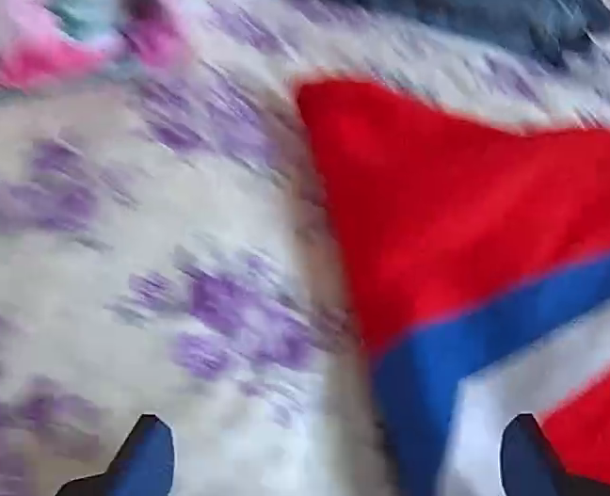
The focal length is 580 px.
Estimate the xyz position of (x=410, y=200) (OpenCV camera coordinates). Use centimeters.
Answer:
(3.5, -1.6, 19.1)

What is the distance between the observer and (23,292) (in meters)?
0.146

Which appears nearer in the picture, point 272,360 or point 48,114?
point 272,360

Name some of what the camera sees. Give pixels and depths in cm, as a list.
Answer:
- red pants (529, 274): 17.7 cm

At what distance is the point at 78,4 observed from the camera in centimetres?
20.0

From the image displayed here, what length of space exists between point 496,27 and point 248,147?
238 millimetres

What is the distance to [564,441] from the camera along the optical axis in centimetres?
14.6

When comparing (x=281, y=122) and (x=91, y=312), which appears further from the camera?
(x=281, y=122)

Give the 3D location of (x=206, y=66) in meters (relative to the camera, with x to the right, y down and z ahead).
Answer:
(-0.043, -0.079, 0.241)

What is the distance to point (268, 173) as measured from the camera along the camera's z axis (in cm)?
21.1

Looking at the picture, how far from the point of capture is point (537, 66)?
37.2 cm

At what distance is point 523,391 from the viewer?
15.4 cm

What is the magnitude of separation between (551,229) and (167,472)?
0.147 m

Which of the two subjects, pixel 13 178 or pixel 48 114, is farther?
pixel 48 114

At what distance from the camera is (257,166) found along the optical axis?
0.694 ft

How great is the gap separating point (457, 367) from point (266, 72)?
0.169 m

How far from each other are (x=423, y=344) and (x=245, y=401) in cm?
5.3

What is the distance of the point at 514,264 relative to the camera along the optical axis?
0.585ft
